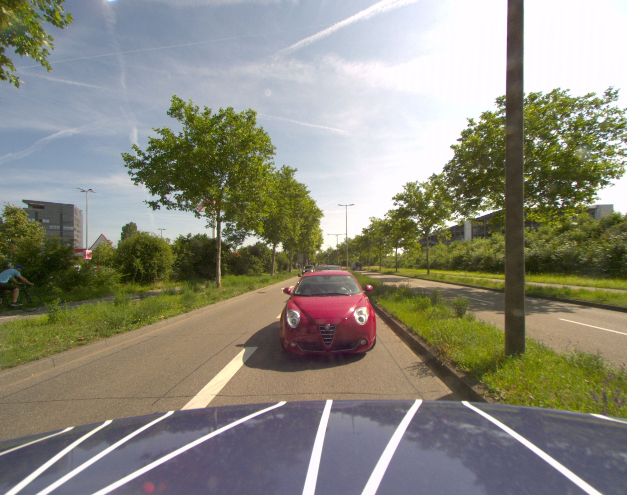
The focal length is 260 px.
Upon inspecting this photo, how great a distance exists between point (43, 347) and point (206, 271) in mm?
24075

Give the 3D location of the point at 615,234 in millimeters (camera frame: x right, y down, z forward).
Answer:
(26535, -1131, 21657)

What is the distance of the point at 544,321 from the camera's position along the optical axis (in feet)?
23.8

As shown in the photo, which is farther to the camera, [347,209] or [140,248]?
[347,209]

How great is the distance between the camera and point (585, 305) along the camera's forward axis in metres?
9.06

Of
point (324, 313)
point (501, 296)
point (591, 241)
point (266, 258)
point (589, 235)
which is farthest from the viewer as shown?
point (266, 258)

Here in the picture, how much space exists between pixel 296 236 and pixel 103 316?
28.0 m

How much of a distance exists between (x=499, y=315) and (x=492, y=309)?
114cm

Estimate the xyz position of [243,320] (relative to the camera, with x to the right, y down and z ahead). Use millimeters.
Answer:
(-2173, 2338, 8359)

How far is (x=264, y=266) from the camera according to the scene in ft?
173

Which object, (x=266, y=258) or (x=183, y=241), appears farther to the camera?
(x=266, y=258)

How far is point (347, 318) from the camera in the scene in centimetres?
427

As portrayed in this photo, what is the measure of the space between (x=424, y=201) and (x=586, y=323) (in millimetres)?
26929

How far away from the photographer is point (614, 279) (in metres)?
18.3

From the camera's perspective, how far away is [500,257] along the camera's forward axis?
3271 cm

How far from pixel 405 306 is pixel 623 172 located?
16.0 m

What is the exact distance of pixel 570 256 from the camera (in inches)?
909

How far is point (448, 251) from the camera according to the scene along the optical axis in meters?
56.6

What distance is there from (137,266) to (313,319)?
1844cm

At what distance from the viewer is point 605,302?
8.75 meters

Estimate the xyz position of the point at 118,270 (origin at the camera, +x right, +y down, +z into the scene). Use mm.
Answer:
(-13650, 1714, 19476)

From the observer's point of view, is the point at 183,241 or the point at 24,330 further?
the point at 183,241

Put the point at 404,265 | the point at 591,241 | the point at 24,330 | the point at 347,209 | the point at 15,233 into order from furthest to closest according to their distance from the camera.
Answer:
the point at 404,265, the point at 347,209, the point at 591,241, the point at 15,233, the point at 24,330
